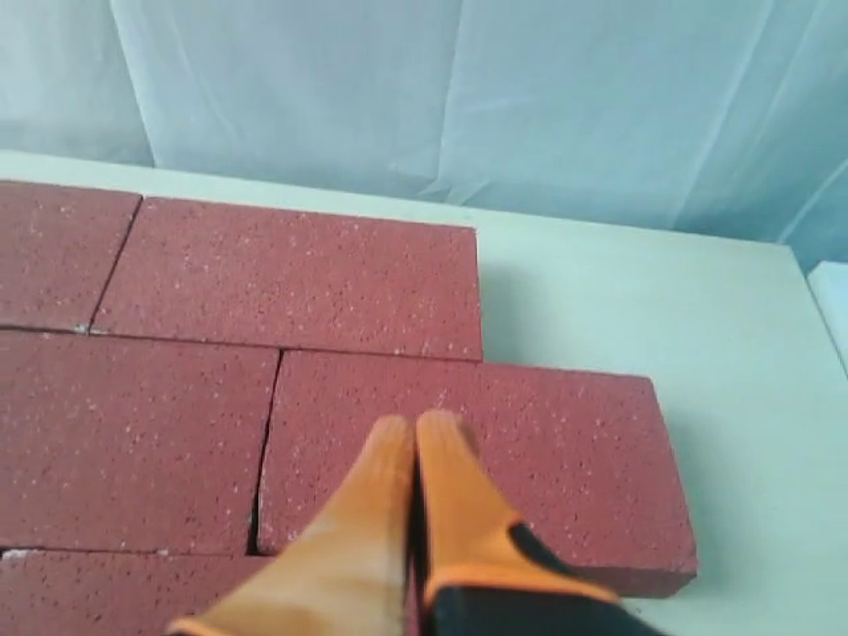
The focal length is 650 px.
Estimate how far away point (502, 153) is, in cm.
55.1
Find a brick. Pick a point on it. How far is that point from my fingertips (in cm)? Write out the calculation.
Where the fingertips would meet: pixel (419, 463), depth ≈ 12.0 cm
Brick: pixel (216, 272), depth ≈ 43.2 cm
Forward = object depth − fingertip depth = 43.2 − 12.0 = 31.2 cm
Right of the fingertips ≈ -13.5 cm
Down from the fingertips ≈ -4.3 cm
Straight-line distance = √(forward² + right² + down²) = √(31.2² + (-13.5)² + (-4.3)²) = 34.3 cm
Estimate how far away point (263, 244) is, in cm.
45.2
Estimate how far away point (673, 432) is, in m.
0.456
